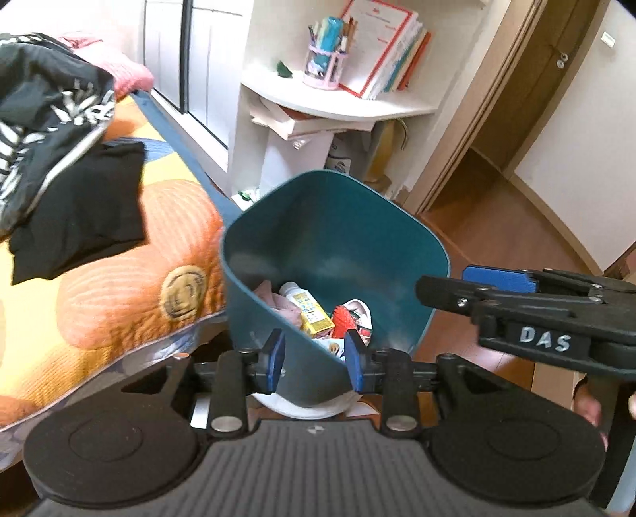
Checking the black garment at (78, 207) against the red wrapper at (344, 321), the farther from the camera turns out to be the red wrapper.
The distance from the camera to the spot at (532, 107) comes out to 130.2 cm.
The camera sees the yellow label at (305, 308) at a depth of 51.6 cm.
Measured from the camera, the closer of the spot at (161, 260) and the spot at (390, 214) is the spot at (161, 260).
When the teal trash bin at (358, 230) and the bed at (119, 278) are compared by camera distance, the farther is the teal trash bin.
